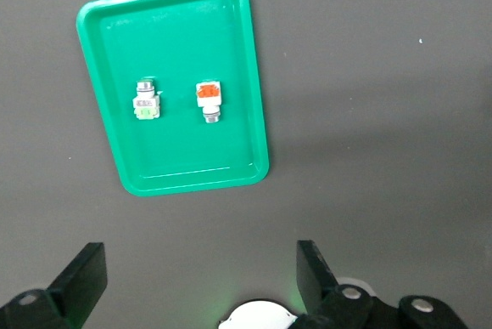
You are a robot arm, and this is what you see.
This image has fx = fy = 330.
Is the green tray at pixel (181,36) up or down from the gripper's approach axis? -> Shift up.
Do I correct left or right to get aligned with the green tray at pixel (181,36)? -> For the green tray at pixel (181,36), it's left.
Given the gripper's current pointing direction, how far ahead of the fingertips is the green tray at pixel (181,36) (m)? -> Around 0.374 meters forward.
